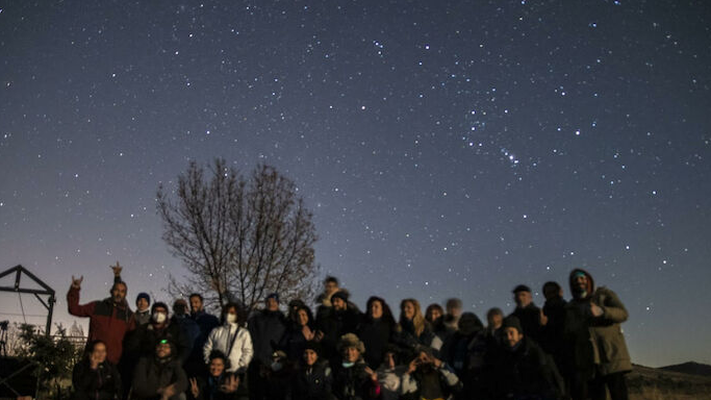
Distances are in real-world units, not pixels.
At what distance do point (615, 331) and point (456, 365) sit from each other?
6.15 ft

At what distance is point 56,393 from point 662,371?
48.3 m

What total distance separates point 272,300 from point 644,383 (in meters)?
23.5

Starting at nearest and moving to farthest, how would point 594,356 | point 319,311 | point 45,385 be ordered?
point 594,356
point 319,311
point 45,385

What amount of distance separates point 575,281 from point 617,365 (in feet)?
3.31

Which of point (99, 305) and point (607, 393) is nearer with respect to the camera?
point (607, 393)

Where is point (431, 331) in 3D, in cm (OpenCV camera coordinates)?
(99, 171, 683)

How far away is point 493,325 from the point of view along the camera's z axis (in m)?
6.74

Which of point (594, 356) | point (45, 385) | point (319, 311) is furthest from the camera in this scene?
point (45, 385)

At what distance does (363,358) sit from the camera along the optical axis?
6.93 m

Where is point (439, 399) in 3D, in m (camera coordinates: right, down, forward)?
(1.00, 2.35, 6.20)

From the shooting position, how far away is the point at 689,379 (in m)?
33.4

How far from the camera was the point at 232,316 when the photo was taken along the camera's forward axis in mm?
7537

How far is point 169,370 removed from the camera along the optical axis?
698 cm

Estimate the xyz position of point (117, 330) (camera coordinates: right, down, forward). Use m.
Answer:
(-3.47, 1.91, 7.70)

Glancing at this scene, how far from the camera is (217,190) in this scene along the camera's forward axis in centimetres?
1758

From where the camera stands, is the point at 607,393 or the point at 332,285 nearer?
the point at 607,393

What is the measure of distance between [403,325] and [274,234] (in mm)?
10899

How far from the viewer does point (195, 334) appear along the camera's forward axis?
25.1 feet

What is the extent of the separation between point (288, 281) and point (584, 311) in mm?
12365

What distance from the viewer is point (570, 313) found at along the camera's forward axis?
6200 millimetres

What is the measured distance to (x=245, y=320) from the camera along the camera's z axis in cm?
778

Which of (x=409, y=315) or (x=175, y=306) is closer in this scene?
(x=409, y=315)
